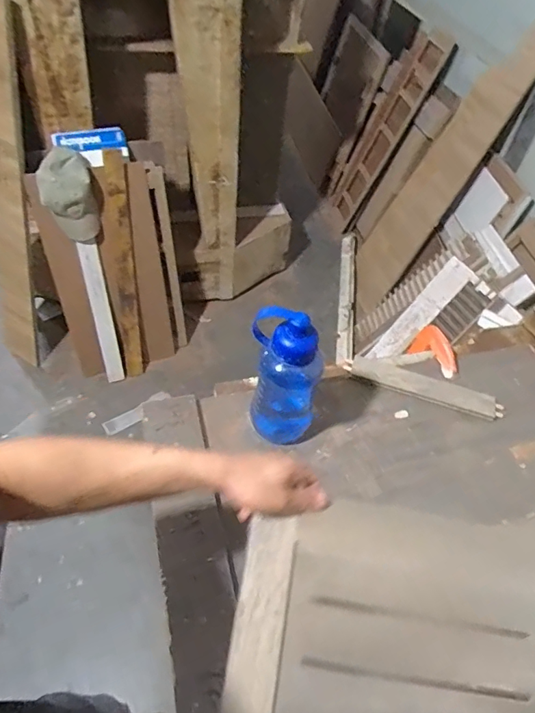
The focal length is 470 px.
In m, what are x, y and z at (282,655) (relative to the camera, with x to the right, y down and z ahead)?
(0.016, 0.309, 0.482)

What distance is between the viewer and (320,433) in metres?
0.84

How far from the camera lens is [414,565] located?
0.53 metres

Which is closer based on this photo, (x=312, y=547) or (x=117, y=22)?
(x=312, y=547)

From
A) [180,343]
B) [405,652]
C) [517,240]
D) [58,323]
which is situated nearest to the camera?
[405,652]

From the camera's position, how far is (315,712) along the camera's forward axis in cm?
47.0

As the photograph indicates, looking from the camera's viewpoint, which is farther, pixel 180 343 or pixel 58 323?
pixel 180 343

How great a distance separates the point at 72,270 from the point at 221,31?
87.6 cm

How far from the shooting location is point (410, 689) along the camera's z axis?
1.571 ft

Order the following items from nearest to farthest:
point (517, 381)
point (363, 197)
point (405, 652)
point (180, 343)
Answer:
point (405, 652), point (517, 381), point (180, 343), point (363, 197)

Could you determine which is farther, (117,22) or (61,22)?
(117,22)

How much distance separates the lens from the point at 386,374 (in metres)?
0.93

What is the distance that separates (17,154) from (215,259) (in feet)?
2.88

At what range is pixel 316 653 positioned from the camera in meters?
0.49

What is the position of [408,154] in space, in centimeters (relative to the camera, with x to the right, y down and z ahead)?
(68.1, -97.6, 225.4)

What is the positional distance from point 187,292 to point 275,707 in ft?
5.71

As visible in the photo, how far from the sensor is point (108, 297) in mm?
1724

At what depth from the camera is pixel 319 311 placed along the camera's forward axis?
2.25 m

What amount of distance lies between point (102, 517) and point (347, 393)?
2.892ft

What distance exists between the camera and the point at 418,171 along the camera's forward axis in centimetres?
209.0

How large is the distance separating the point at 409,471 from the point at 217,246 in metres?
1.40

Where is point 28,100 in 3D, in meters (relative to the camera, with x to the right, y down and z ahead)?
(-0.610, -0.653, 1.188)

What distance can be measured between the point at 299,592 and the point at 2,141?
1.31 meters
